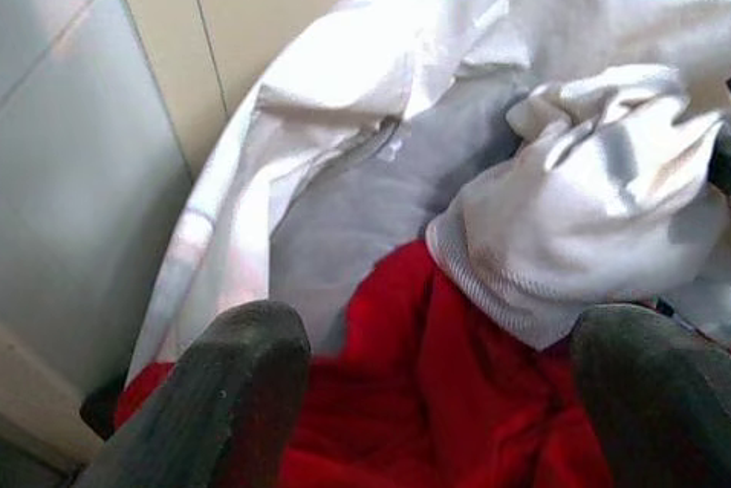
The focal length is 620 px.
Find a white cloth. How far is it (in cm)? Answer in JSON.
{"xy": [603, 211], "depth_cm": 28.6}
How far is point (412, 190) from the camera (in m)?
0.373
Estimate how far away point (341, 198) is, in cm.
36.9
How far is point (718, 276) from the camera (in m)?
0.332
